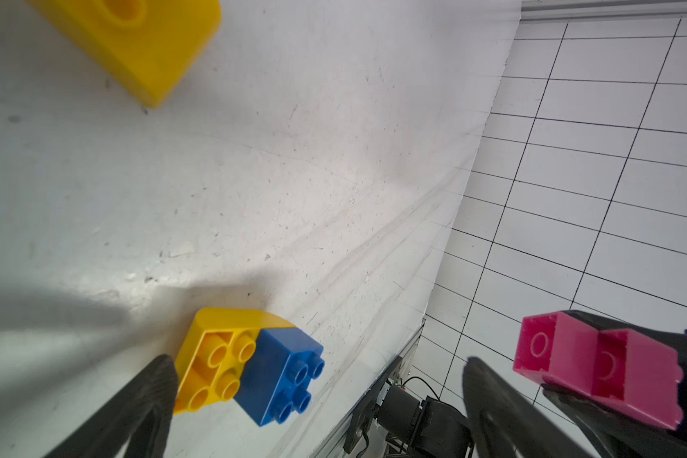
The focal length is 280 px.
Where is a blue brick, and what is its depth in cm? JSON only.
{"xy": [281, 368], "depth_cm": 12.1}
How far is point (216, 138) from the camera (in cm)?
10.3
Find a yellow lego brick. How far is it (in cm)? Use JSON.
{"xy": [219, 346], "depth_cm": 11.0}
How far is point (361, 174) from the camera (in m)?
0.206
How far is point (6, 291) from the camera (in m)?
0.070
